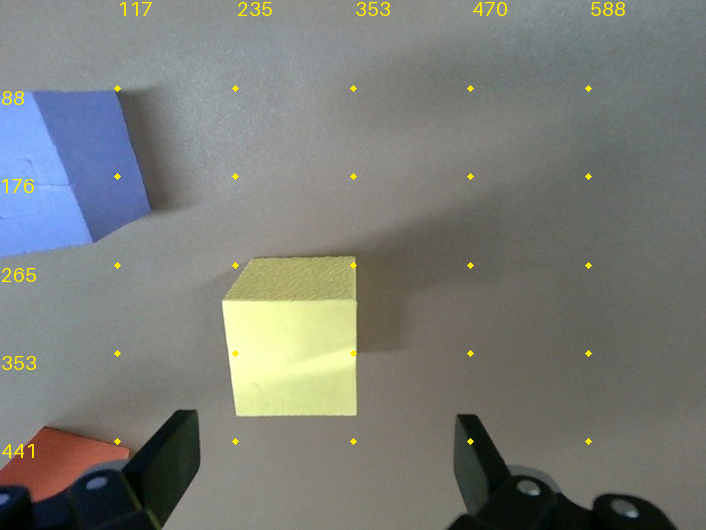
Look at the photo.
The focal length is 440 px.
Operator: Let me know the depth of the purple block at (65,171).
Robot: 17.4 centimeters, roughly.
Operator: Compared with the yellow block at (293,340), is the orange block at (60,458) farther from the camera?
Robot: Yes
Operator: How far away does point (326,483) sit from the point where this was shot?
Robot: Looks like 30.6 centimeters.
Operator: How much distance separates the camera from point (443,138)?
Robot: Somewhere near 22.4 centimeters.
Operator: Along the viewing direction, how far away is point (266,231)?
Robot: Looks like 24.3 centimeters.
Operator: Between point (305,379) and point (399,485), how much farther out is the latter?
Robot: Something like 9.9 centimeters.
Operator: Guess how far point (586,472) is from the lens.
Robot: Point (586,472) sits about 30.1 centimeters away.
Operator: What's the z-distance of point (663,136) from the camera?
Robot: 22.3 centimeters from the camera.
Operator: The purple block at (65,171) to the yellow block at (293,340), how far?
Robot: Just about 11.7 centimeters.
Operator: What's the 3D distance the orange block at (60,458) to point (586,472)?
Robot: That's roughly 35.4 centimeters.
